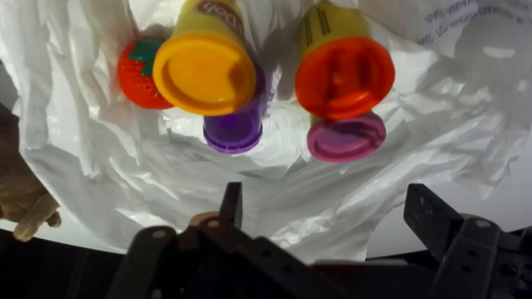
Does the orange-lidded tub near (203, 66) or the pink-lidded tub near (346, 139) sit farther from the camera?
The pink-lidded tub is farther.
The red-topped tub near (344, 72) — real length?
Best guess, 6.6 centimeters.
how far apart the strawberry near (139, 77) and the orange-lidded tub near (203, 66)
Approximately 4.9 centimeters.
